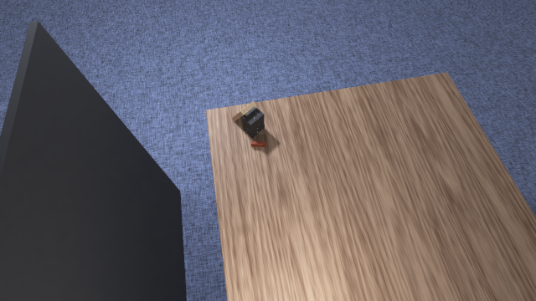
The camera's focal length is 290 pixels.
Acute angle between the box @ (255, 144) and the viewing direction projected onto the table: 88 degrees
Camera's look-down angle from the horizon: 63 degrees
